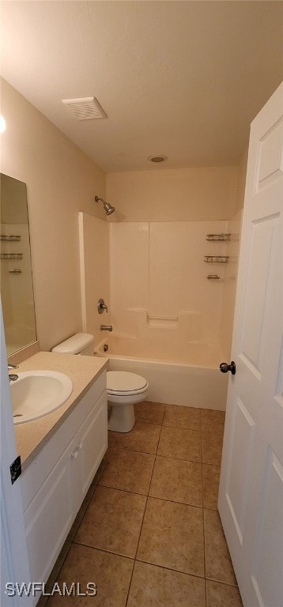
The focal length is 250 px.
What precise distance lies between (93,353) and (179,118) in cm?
198

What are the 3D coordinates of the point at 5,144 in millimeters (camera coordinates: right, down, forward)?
(-704, -828, 1305)

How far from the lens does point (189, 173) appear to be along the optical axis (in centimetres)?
268

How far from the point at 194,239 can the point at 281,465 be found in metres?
2.41

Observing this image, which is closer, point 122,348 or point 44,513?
point 44,513

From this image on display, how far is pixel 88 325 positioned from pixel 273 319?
6.20ft

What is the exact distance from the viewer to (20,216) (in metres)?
1.48

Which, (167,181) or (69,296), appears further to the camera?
(167,181)

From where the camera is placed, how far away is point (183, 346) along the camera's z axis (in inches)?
119

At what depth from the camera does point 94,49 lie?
1.10 meters

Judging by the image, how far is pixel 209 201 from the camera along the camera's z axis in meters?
2.70

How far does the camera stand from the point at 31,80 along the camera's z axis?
128 cm

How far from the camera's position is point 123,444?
1.89 meters

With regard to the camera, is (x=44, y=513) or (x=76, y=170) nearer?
(x=44, y=513)

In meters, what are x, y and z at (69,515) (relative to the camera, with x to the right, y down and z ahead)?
(-0.33, 0.97, 1.15)

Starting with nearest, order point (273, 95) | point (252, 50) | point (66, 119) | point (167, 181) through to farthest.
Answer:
point (273, 95)
point (252, 50)
point (66, 119)
point (167, 181)

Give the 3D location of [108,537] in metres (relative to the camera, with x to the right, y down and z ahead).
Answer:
(-0.17, 1.18, 1.27)

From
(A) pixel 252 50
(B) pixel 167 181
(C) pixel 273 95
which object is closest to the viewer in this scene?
(C) pixel 273 95

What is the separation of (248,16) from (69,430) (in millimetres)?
1803

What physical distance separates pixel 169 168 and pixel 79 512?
299 cm

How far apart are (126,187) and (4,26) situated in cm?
192

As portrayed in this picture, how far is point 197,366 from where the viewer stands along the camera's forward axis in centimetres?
227

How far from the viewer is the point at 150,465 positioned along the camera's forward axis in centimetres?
170
